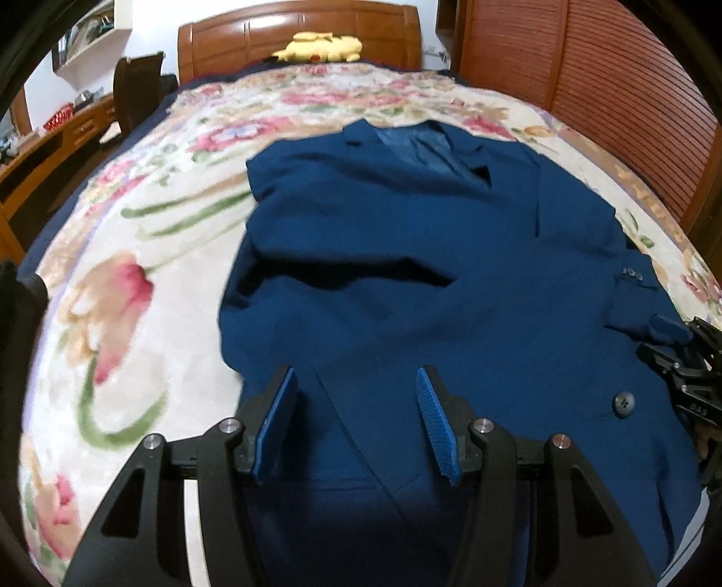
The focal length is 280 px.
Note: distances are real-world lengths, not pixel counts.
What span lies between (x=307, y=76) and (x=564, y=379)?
4.531 ft

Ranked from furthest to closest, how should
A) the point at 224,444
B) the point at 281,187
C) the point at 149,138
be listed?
1. the point at 149,138
2. the point at 281,187
3. the point at 224,444

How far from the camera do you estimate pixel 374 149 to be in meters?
0.32

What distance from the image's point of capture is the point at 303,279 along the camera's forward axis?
0.580 ft

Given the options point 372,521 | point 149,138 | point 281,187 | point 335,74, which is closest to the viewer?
point 372,521

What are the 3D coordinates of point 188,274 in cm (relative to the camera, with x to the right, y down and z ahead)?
(-14.0, -2.1, 19.7)

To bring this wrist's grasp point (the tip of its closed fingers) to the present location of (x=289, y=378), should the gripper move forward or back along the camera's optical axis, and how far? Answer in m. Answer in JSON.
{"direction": "back", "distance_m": 0.025}

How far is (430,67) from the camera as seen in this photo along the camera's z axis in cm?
134.5

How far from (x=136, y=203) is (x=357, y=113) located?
1.493ft

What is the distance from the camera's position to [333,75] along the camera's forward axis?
3.109 feet

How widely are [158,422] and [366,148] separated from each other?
36.4 centimetres

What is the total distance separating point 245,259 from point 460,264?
14.0 cm

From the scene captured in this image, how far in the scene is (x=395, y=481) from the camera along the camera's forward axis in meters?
0.10

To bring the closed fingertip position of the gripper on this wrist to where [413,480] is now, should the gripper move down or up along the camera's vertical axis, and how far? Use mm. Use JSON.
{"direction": "down", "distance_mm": 45}

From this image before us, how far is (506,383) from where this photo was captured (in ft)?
0.42

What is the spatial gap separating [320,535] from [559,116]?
48.28 inches

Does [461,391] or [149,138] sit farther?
[149,138]

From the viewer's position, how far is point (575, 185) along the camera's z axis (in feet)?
0.93

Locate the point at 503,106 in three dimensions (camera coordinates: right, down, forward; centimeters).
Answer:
(42.2, -56.2, 58.0)

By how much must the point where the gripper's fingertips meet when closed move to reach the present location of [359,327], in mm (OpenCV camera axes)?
(0, -19, 26)

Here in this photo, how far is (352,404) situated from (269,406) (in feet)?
0.17

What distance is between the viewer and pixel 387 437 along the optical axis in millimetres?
116

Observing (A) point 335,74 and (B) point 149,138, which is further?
(A) point 335,74

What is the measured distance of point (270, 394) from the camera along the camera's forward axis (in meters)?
0.09

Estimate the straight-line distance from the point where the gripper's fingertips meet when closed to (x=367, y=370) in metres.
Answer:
0.006

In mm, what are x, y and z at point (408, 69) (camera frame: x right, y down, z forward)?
(282, -1320, 1167)

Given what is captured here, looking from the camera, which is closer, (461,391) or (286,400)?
(286,400)
